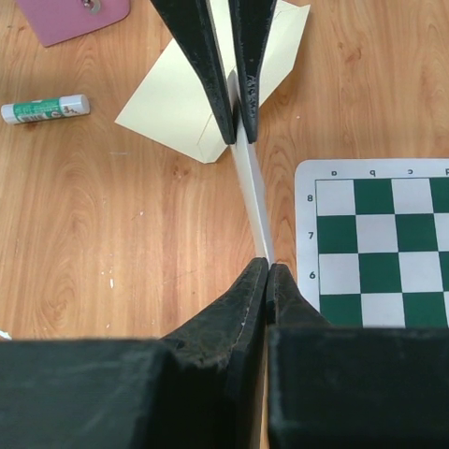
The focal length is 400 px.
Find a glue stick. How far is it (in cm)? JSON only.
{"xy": [66, 107], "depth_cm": 40.6}
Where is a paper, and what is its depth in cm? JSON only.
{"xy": [166, 112], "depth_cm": 42.1}
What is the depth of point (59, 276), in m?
0.371
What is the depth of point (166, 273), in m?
0.370
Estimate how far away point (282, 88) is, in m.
0.428
